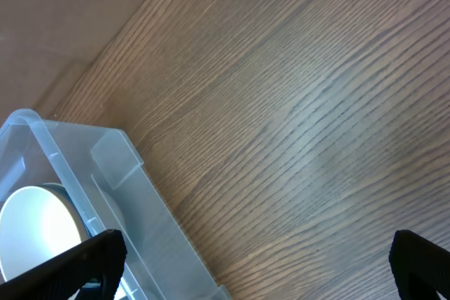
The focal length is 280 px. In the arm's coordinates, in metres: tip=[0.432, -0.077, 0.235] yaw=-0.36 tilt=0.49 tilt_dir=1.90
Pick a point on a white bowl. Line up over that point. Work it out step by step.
White bowl: at (40, 230)
Where the gripper would land: (322, 163)
Error right in the picture: about -0.373 m
Error up in the picture: about -0.104 m
Picture right, in the arm's axes = (cos(yaw), sin(yaw)) = (cos(-0.36), sin(-0.36)) = (0.936, -0.352)
Picture up, in the arm's axes = (-sin(yaw), cos(yaw)) = (0.352, 0.936)
Move = error right * picture right + error up * picture up = -0.373 * (0.936, -0.352) + (-0.104) * (0.352, 0.936) = (-0.386, 0.034) m
Target = tip + move = (0.432, -0.077) + (-0.386, 0.034) = (0.046, -0.043) m
Length of the move = sqrt((-0.386)^2 + 0.034^2) = 0.387 m
Already lined up (within 0.02 m)? 0.387 >= 0.02, so no
